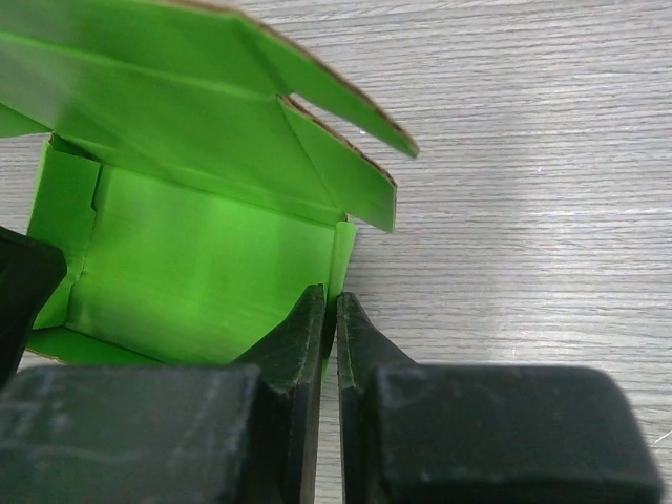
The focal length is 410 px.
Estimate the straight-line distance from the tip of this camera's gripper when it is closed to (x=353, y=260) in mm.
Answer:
23

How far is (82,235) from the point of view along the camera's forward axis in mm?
176

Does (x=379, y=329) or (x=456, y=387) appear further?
(x=379, y=329)

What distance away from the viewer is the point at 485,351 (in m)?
0.156

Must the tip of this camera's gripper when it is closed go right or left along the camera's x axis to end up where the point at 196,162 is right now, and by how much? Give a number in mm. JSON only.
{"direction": "left", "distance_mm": 43}

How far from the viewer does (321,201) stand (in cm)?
13.6

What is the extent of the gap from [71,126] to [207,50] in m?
0.090

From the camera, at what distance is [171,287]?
17.2cm

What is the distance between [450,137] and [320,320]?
0.303 ft

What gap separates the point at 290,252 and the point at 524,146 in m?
0.099

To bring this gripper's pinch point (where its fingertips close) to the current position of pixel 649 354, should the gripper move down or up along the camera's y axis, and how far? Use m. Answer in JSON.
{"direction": "down", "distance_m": 0.019}

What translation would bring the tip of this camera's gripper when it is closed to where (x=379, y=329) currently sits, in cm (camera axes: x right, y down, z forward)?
(1.9, 1.3, 1.3)

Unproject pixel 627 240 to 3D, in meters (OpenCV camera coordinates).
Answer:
(0.107, -0.004, 0.150)

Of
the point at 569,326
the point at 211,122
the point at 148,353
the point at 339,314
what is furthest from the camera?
the point at 148,353

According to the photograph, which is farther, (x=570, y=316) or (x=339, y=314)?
(x=570, y=316)

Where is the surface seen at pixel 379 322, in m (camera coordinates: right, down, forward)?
(0.016, 0.028, 0.162)

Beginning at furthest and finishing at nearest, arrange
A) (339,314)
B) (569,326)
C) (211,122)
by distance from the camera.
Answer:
(569,326) → (339,314) → (211,122)

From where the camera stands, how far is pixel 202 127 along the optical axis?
103 millimetres

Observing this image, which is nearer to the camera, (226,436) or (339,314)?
(226,436)

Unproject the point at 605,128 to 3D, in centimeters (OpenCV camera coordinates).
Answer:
(10.1, -4.6, 15.3)

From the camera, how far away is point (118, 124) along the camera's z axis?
0.117m

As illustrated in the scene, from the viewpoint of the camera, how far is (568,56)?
0.156 meters

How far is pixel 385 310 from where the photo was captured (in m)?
0.162

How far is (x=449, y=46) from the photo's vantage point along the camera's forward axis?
0.162m

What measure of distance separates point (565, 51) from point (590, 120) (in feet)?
0.093

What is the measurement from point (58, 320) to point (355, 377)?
0.523 ft

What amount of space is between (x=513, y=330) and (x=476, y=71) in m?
0.101
